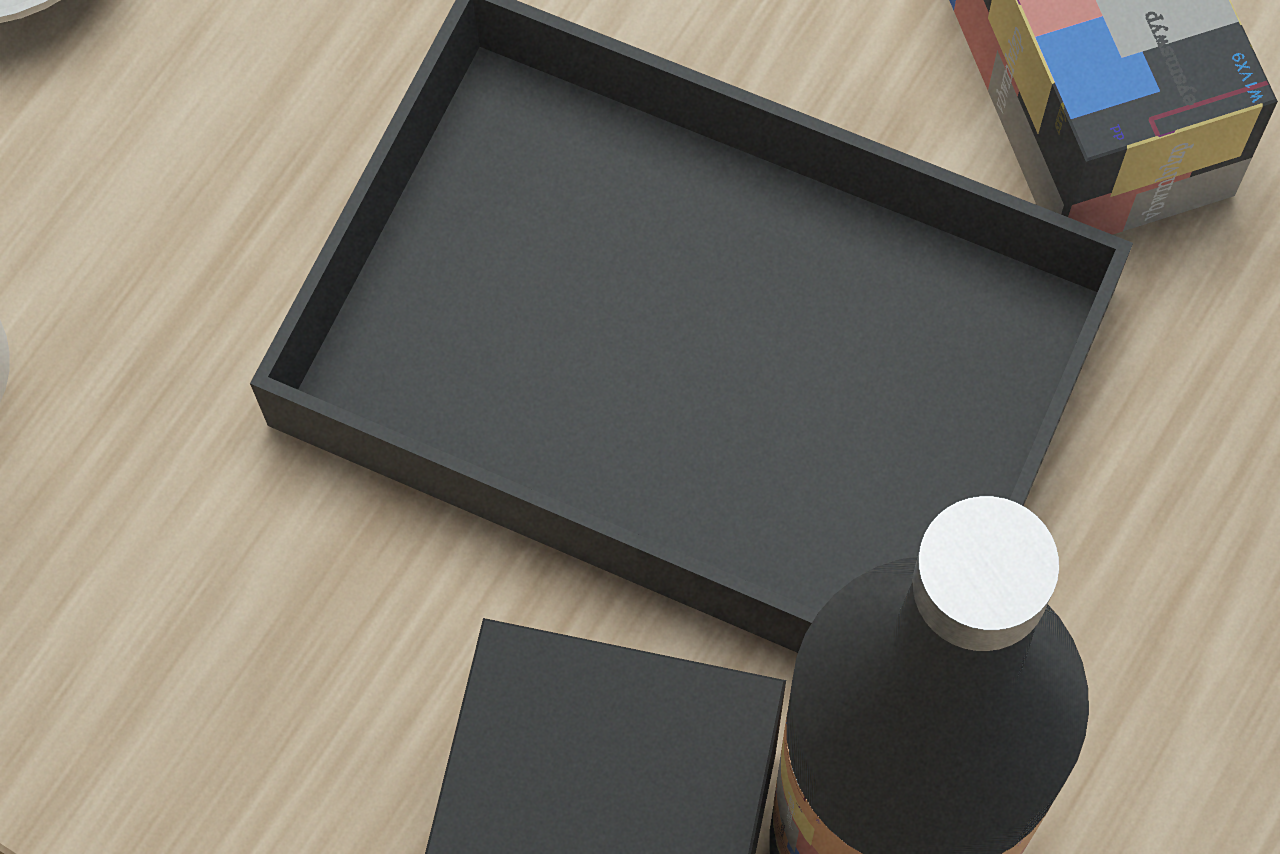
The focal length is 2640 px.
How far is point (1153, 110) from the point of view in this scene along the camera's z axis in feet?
2.82

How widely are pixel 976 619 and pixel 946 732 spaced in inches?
2.88

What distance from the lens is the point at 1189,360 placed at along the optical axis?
90.6cm

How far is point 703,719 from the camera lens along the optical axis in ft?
2.52

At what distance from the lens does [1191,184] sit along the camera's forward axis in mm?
903

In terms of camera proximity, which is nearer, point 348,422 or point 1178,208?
point 348,422

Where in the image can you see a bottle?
[935,698]

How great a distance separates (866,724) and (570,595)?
25.0 centimetres

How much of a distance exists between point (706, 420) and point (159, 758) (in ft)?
0.70

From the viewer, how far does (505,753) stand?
76.5cm

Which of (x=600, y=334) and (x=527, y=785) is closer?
(x=527, y=785)

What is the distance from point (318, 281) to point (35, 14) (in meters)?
0.17

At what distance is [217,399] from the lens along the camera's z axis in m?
0.91

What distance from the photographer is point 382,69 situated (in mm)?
950

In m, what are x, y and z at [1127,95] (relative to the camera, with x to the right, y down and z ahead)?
(0.159, -0.108, 0.860)

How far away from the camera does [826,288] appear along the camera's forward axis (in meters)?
0.91

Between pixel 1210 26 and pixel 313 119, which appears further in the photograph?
pixel 313 119

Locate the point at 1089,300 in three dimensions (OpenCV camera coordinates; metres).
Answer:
(0.155, -0.044, 0.911)
